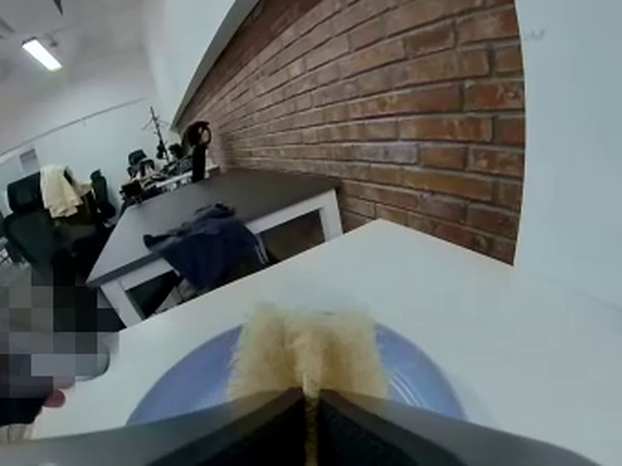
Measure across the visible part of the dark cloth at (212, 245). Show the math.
Real span ≈ 23.3 cm
Opposite edges: (171, 265), (248, 229)
Apparent span = √((248 − 171)² + (265 − 229)²) = 85 px
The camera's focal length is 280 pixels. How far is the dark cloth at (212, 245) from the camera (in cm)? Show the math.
Depth = focal length × real span ÷ apparent span = 280 × 23.3 ÷ 85 = 76.8 cm
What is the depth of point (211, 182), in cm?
149.3
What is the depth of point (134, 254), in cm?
70.3
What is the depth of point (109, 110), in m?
3.742
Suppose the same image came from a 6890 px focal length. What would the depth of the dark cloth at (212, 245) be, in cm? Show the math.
Depth = focal length × real span ÷ apparent span = 6890 × 23.3 ÷ 85 = 1888.7 cm
